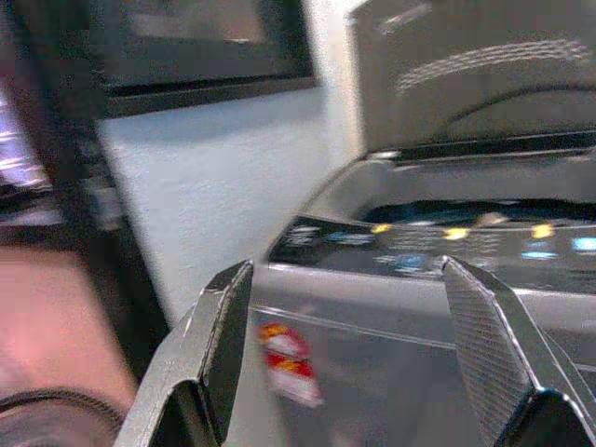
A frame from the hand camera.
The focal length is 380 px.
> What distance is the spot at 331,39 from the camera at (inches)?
31.7 in
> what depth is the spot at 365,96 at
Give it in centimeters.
71.7 cm
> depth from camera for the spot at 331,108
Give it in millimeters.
888 mm
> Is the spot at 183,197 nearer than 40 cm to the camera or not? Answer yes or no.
No
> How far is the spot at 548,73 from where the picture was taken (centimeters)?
54.4 cm
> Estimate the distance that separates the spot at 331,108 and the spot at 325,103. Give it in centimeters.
1.8 cm
